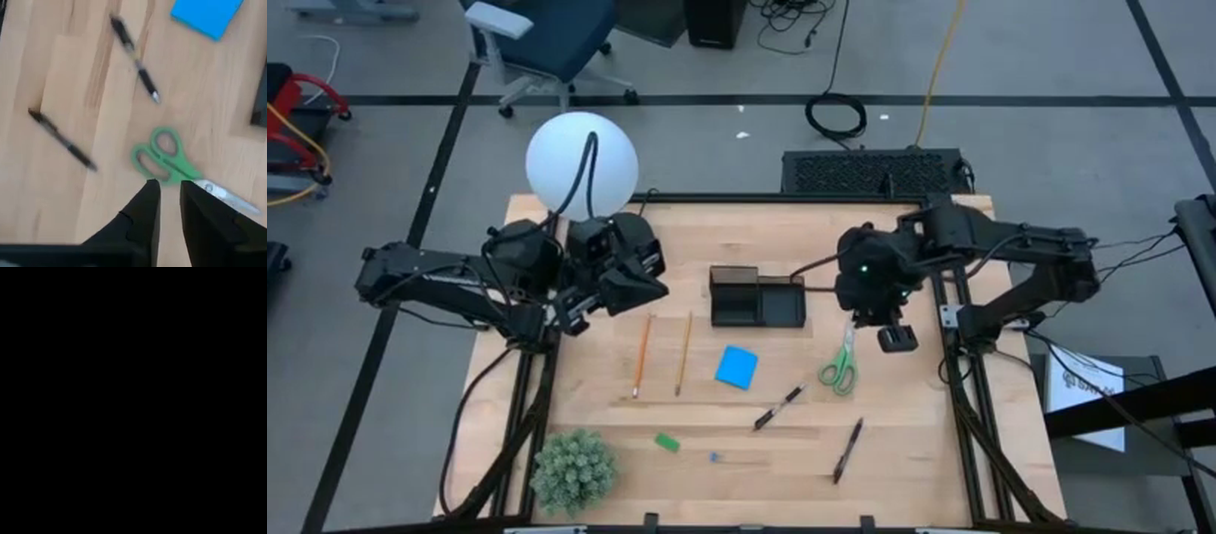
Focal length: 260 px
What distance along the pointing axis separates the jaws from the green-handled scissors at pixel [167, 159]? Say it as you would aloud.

nine inches

